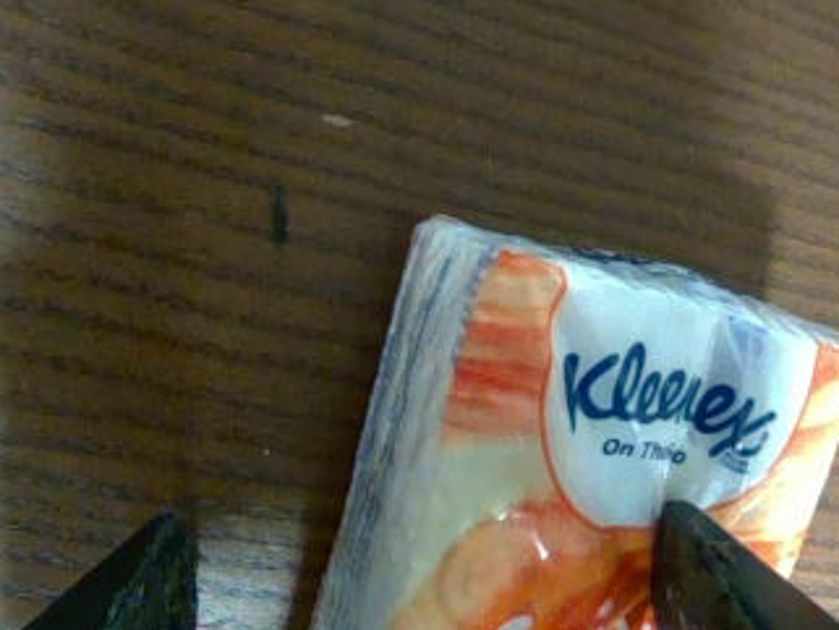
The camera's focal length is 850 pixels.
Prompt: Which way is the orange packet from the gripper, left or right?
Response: right

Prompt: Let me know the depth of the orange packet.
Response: approx. 3in

